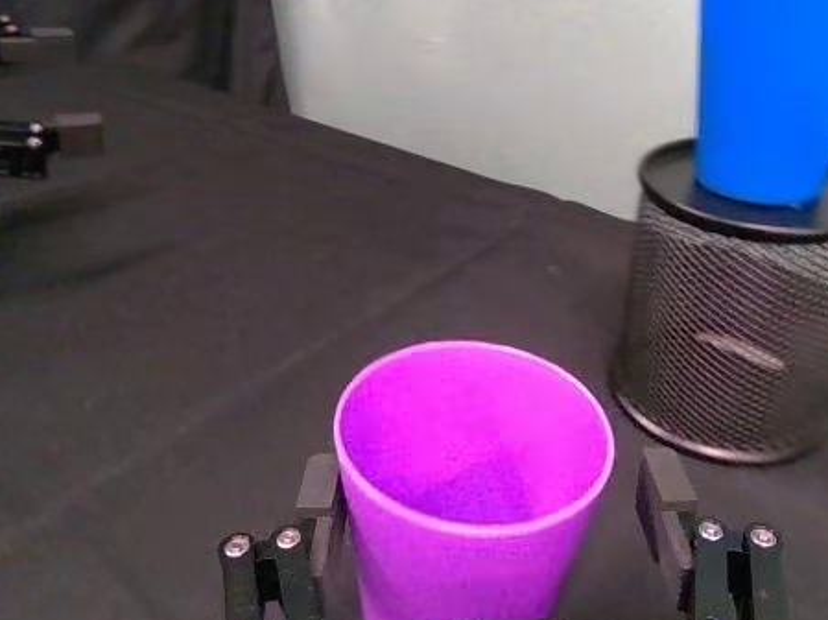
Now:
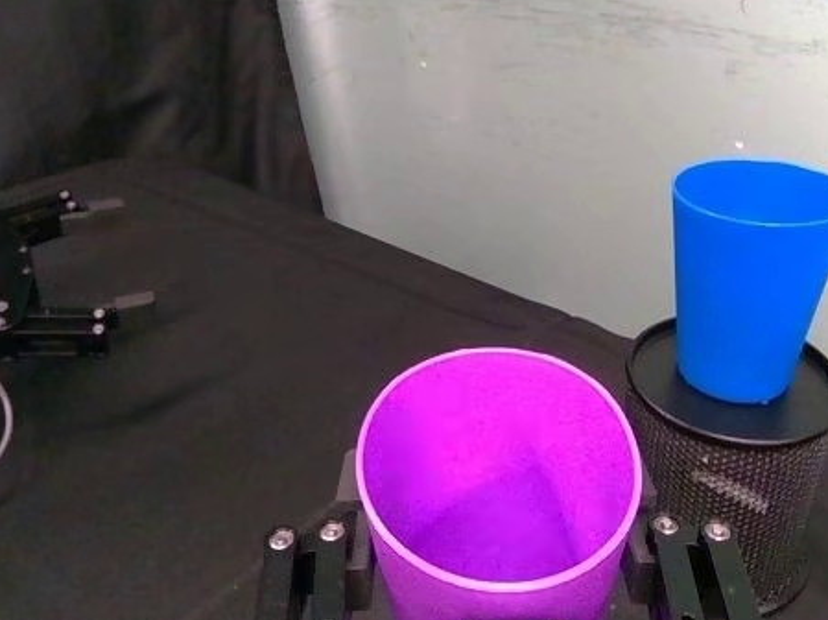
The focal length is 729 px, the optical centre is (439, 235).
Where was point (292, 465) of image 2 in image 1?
[254, 321]
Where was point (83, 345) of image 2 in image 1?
[17, 166]
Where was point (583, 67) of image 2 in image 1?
out of view
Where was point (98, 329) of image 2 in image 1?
[34, 142]
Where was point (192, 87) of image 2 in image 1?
out of view
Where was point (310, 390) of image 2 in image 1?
[277, 256]
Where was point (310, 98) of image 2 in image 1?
[288, 25]
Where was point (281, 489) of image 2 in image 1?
[240, 342]
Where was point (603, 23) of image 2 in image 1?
out of view
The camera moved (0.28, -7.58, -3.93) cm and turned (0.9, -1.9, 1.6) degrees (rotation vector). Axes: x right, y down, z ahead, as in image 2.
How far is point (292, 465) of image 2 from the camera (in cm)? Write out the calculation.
Match in image 1: (254, 321)
Lens distortion: small
With the camera's turn undone = (254, 321) rotated by (-0.9, 1.9, -1.6) degrees = (282, 337)
Shift in y = 337 - 465 = -128 px
Pixels from centre = 337 - 235 = 102 px
Depth = (focal length * move down - pixels from centre * move ahead) / shift = (729 * (-7.58) - 102 * (-3.93)) / (-128) = (-5525.82 - (-400.86)) / (-128) = -5124.96 / (-128) = 40.0 cm
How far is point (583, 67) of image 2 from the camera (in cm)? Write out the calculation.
Match in image 1: out of view, so can't triangulate
Estimated depth ≈ 77.5 cm
